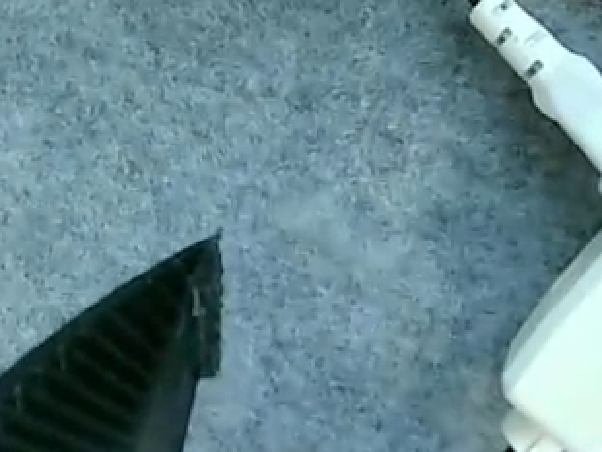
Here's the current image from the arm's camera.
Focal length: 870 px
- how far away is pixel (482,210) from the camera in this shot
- Maybe 17.6 cm.
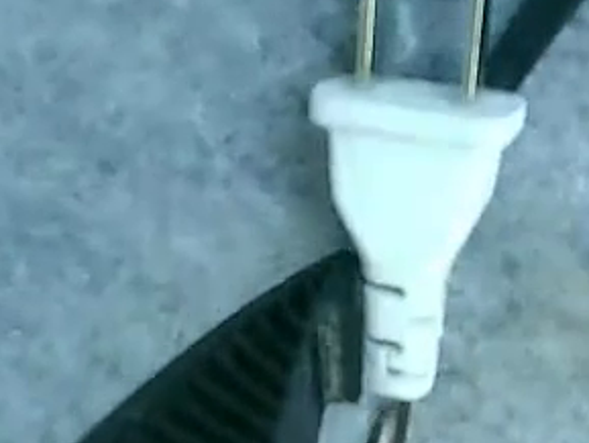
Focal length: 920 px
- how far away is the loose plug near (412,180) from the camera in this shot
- Maybe 10.5 cm.
